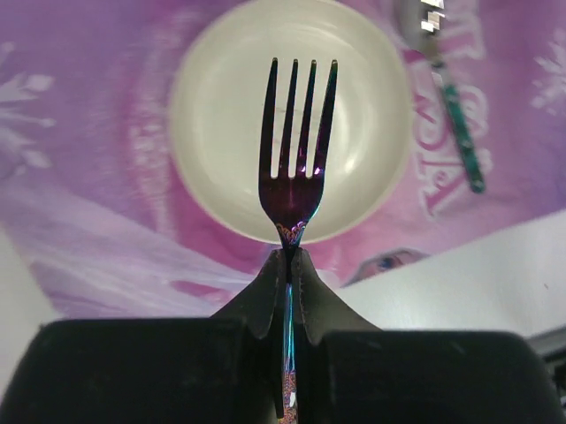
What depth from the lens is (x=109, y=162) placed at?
292mm

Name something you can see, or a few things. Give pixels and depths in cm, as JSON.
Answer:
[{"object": "plate", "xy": [212, 132], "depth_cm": 29.2}]

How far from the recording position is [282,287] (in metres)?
0.099

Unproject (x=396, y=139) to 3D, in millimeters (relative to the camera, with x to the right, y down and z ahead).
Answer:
(100, -67, 314)

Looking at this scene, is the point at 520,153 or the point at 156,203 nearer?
the point at 156,203

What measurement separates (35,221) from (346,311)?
32.3 centimetres

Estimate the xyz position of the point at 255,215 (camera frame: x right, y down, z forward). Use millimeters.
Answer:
(-30, 2, 316)

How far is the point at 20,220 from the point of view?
300 millimetres

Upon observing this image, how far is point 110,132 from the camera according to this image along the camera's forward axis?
0.285 m

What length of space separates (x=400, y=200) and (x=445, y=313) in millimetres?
160

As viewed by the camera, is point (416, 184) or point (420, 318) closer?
point (416, 184)

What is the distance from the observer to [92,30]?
26.1cm

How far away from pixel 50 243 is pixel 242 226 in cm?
17.5

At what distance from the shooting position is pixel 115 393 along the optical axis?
1.18 inches

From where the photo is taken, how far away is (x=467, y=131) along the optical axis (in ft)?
1.058

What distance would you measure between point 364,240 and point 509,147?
16.7 centimetres

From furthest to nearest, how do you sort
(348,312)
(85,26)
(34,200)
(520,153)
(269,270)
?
(520,153), (34,200), (85,26), (269,270), (348,312)

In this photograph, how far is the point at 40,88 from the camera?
26.9cm
